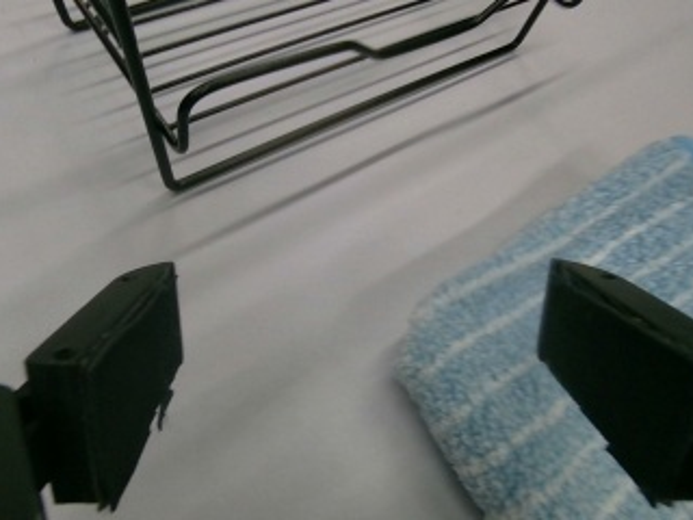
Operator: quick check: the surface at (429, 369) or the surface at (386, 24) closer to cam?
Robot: surface at (429, 369)
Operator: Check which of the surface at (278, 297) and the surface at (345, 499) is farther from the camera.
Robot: surface at (278, 297)
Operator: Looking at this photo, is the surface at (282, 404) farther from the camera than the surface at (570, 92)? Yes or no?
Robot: No.
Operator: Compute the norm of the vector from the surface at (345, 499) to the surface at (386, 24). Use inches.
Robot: 8.9
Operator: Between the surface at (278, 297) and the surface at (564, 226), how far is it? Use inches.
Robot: 4.0
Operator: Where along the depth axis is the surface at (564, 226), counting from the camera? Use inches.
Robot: 6.6
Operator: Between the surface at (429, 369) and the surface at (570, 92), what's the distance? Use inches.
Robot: 7.3
